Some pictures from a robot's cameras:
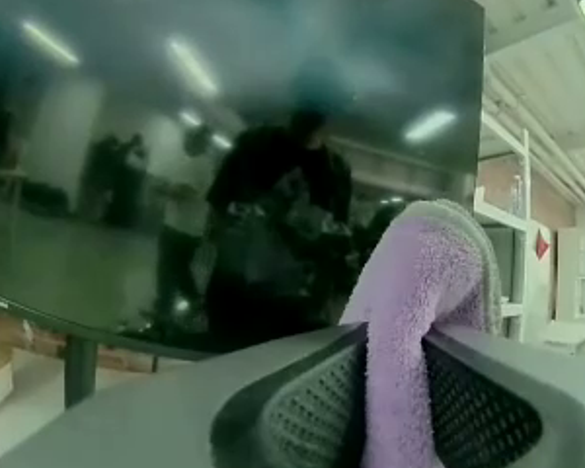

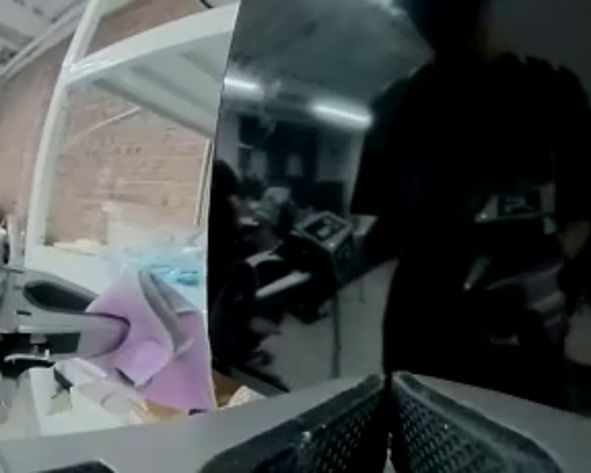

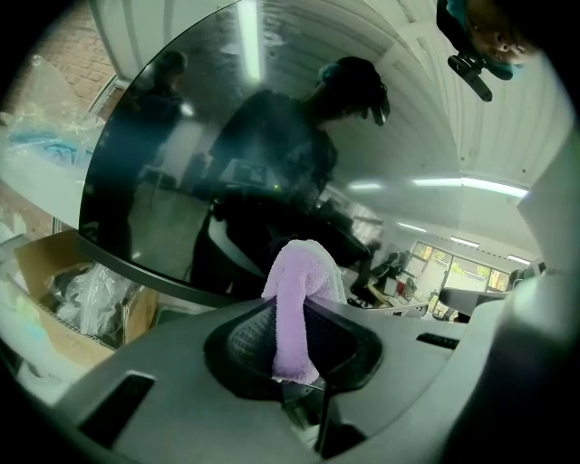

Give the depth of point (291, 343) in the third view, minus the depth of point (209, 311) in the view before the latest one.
-0.8 feet
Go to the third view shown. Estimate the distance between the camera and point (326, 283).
0.3 feet
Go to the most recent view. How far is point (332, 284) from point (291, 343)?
0.2 feet
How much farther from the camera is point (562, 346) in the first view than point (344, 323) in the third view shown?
5.3 feet
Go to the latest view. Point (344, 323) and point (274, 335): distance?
0.2 feet
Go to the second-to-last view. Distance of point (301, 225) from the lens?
0.8 feet
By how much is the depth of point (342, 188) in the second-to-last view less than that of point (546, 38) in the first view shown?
3.4 feet
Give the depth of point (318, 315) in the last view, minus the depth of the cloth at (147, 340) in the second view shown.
-0.6 feet
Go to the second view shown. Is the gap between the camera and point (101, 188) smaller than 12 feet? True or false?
true
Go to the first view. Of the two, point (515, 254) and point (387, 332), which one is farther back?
point (515, 254)
